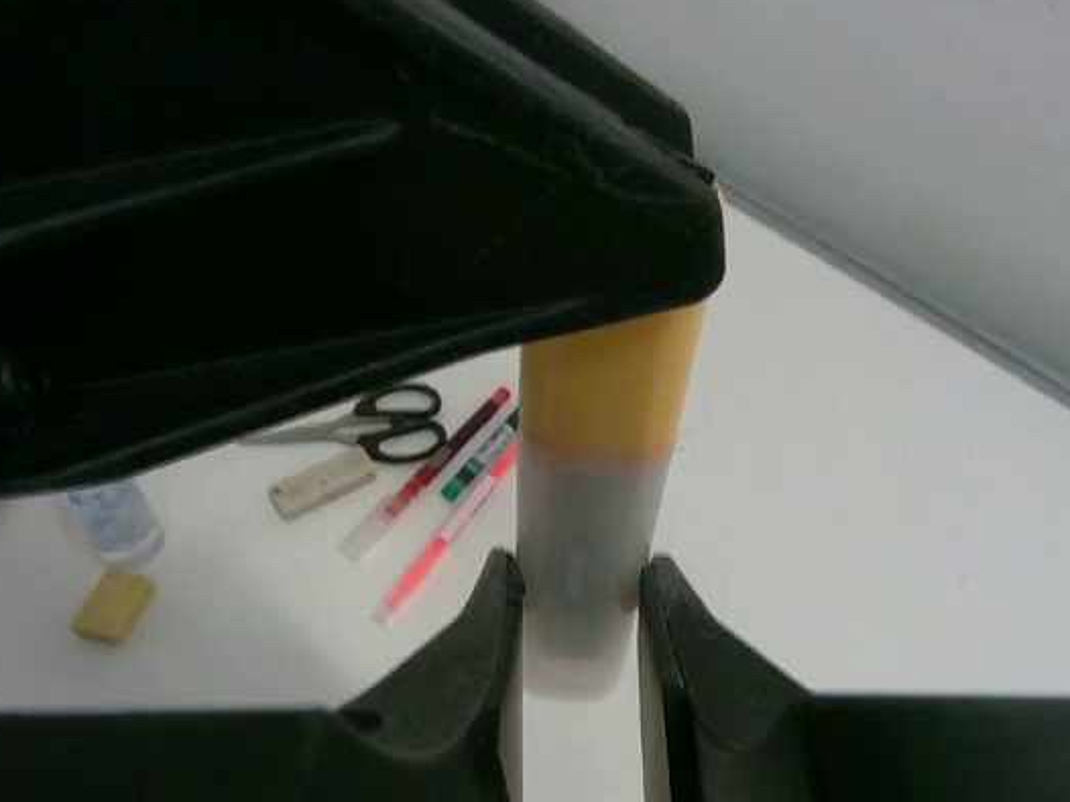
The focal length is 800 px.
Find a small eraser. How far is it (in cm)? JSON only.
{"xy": [121, 597], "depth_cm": 37.6}
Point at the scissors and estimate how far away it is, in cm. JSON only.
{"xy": [405, 412], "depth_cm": 47.3}
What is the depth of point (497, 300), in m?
0.092
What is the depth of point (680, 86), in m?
0.712
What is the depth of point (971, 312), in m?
0.629
